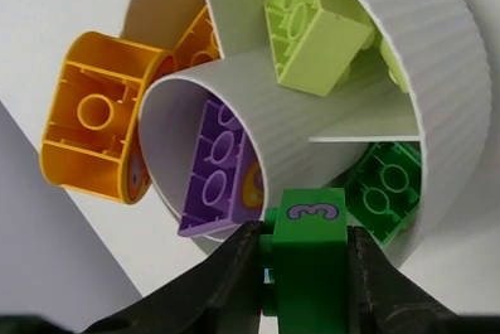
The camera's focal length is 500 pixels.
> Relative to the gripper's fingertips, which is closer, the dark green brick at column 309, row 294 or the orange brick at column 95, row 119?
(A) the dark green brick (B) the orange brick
(A) the dark green brick
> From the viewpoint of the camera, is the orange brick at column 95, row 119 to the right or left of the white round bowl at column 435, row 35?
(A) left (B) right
(A) left
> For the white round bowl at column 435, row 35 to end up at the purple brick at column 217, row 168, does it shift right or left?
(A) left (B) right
(A) left
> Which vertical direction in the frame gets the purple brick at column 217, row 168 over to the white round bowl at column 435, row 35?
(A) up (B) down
(A) up
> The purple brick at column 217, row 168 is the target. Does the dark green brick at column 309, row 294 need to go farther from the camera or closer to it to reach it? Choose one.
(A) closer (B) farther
(B) farther
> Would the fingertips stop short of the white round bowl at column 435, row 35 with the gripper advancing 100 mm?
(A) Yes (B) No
(B) No
